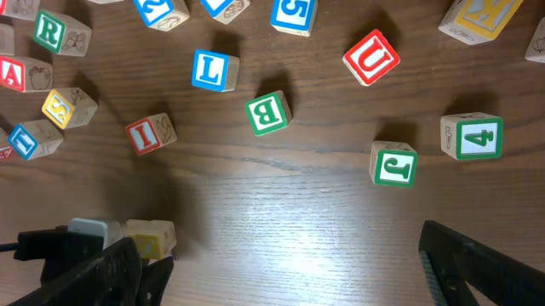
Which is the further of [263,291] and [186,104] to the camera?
[263,291]

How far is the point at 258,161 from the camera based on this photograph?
273mm

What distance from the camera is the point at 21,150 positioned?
29.2 cm

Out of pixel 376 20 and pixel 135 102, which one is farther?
pixel 135 102

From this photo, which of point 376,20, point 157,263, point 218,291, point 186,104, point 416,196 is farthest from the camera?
point 218,291

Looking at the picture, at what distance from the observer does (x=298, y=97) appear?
0.249 metres

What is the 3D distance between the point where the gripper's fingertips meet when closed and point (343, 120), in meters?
0.177

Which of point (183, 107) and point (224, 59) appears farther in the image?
point (183, 107)

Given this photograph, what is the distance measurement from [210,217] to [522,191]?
289 mm

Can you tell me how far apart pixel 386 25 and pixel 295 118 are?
105mm

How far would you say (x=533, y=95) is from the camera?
212 mm

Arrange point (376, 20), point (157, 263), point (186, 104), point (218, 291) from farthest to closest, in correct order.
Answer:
point (218, 291), point (157, 263), point (186, 104), point (376, 20)

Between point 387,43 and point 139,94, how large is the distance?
0.234 metres

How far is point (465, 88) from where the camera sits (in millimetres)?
220

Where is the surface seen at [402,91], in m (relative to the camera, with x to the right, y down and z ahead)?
(0.111, -0.051, 0.230)

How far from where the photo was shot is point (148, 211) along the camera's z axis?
0.317 metres

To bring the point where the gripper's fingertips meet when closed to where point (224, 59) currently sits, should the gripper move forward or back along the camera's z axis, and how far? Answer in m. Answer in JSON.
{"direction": "forward", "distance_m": 0.129}

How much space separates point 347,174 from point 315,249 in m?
0.088

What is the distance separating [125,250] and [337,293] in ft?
0.876

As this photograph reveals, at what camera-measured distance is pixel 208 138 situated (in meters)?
0.278

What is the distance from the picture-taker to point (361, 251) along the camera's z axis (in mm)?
276

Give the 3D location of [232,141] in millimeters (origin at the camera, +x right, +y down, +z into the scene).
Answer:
(-36, -10, 273)

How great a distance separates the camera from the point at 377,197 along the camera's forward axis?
0.847 ft

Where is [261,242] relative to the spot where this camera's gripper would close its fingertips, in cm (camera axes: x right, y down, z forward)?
(-0.8, 6.3, 20.2)

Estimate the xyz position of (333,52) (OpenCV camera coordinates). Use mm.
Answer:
(54, -84, 234)

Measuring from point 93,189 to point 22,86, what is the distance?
0.417ft

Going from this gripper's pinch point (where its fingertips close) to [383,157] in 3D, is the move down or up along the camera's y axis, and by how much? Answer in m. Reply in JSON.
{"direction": "up", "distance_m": 0.030}
